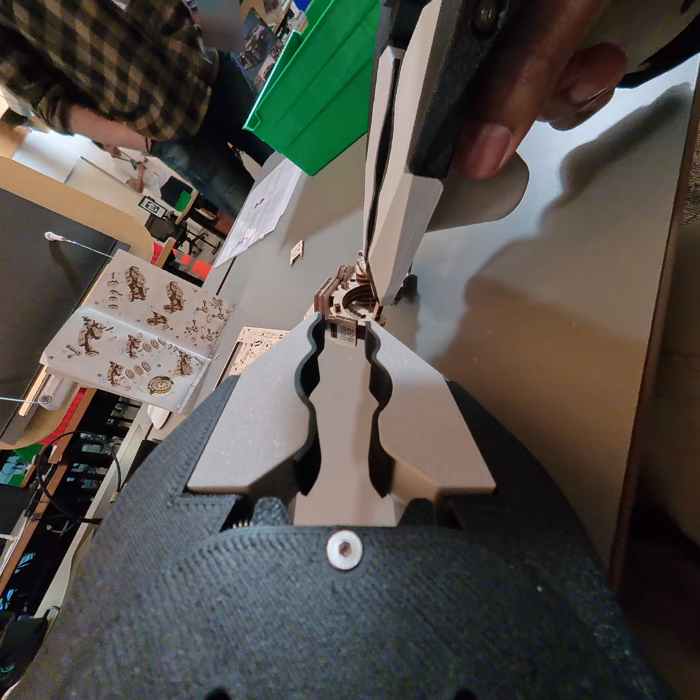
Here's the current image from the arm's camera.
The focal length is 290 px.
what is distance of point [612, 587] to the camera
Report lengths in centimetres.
9
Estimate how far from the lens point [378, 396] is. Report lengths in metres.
0.11
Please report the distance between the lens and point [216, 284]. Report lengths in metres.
0.60
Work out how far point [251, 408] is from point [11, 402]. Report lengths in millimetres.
474
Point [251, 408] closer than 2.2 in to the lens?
No.
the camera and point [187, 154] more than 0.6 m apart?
Yes.
